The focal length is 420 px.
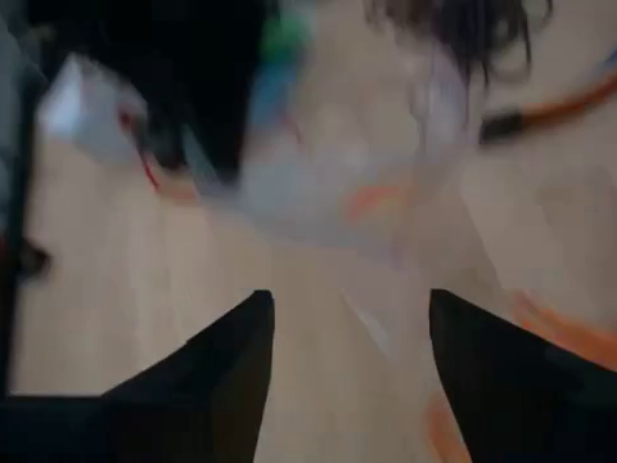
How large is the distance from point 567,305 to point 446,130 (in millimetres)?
149

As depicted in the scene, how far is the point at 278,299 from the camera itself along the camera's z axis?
326mm

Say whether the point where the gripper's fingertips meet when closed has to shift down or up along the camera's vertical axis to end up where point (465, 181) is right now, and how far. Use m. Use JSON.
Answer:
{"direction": "up", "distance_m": 0.055}

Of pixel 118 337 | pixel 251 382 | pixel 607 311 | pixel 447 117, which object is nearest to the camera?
pixel 251 382

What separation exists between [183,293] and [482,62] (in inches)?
12.28

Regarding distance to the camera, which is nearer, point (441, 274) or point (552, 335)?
point (552, 335)

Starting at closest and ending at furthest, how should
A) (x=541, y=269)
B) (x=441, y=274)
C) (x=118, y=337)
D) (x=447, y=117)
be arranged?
(x=541, y=269), (x=441, y=274), (x=447, y=117), (x=118, y=337)

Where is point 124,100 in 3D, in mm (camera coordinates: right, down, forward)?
(-194, -138, 443)

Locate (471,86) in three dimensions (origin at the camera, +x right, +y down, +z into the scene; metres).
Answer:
(0.125, -0.111, 0.316)

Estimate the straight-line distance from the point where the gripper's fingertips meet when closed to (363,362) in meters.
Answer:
0.187

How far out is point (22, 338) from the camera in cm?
44.4

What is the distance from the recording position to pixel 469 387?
0.274ft

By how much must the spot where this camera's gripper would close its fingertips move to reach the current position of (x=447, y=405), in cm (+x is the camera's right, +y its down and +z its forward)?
(7.2, 8.6, 14.0)

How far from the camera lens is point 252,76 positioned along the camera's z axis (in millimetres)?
175

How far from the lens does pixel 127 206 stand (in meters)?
0.442

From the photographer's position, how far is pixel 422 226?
29.6 centimetres

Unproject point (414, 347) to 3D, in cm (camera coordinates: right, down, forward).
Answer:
(7.0, 7.6, 27.0)

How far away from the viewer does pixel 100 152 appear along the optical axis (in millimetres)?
449

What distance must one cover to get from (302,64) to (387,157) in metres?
0.143

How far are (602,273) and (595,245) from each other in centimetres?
1.8

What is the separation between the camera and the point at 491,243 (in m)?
0.271

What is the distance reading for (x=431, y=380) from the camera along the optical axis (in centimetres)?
25.8

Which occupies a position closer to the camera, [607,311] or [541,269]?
[607,311]

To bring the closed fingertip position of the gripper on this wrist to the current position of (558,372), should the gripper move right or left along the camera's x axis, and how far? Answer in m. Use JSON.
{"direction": "right", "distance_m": 0.026}

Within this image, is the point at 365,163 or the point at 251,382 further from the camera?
the point at 365,163

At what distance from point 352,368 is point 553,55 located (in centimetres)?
26.6

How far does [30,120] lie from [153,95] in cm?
53.2
